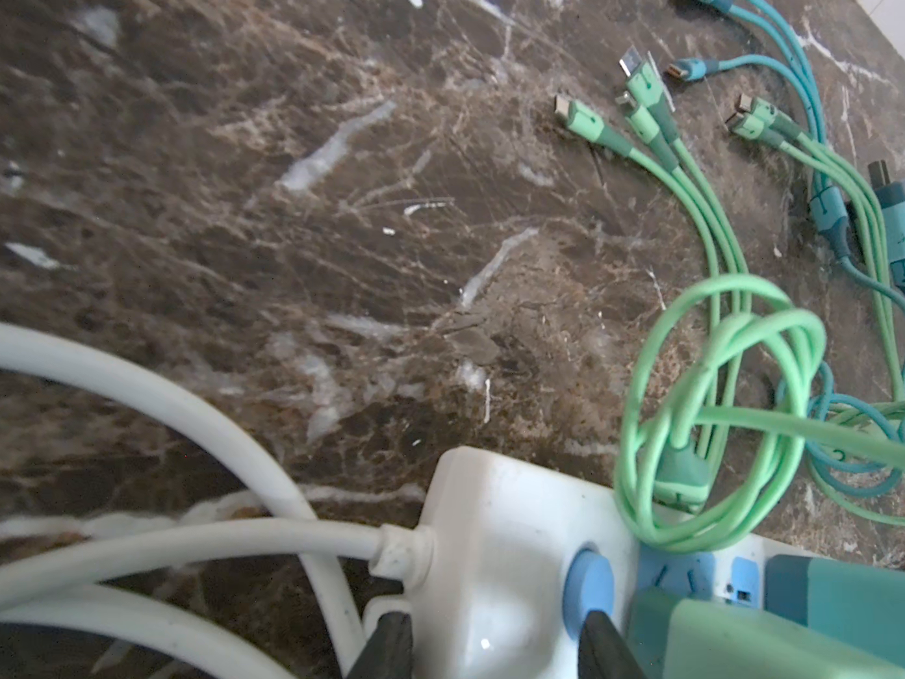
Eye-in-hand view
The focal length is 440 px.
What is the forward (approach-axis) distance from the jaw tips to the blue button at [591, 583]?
approx. 0.011 metres
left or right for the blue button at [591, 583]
right
